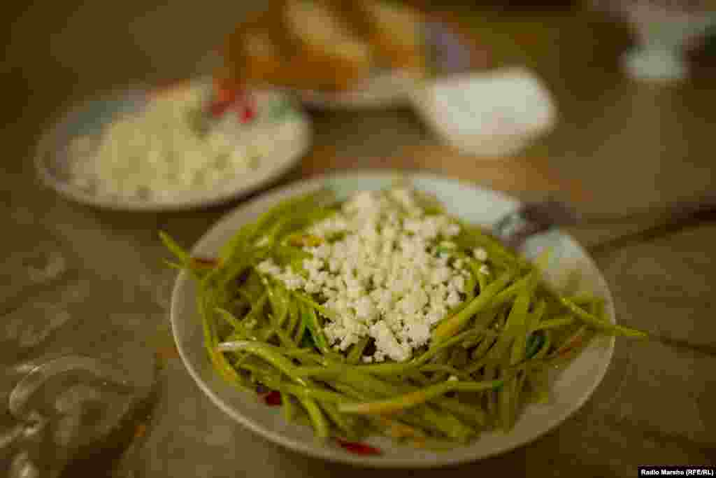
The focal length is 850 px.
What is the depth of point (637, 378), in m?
0.43
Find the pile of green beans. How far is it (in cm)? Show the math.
Position in the image: (389, 394)
Edges: (199, 308), (639, 336)
Size in pixels = √((639 - 199)² + (336 - 308)²) = 441 px
Physical size ≈ 20.5 cm
Distance from the camera = focal length × physical size / size in pixels = 850 × 20.5 / 441 = 39.5 cm
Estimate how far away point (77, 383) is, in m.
0.42
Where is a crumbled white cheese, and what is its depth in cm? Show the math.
Position in the image: (381, 273)
Edges: (263, 262), (458, 303)
Size in pixels = √((458 - 263)² + (303 - 262)²) = 199 px
Physical size ≈ 9.7 cm
Distance from the camera = focal length × physical size / size in pixels = 850 × 9.7 / 199 = 41.4 cm
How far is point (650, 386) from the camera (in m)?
0.43
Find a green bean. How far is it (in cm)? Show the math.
Position in the image: (415, 397)
Edges: (339, 410), (501, 381)
Size in pixels = √((501 - 339)² + (410 - 381)²) = 165 px
Physical size ≈ 7.0 cm
Distance from the camera = focal length × physical size / size in pixels = 850 × 7.0 / 165 = 36.1 cm
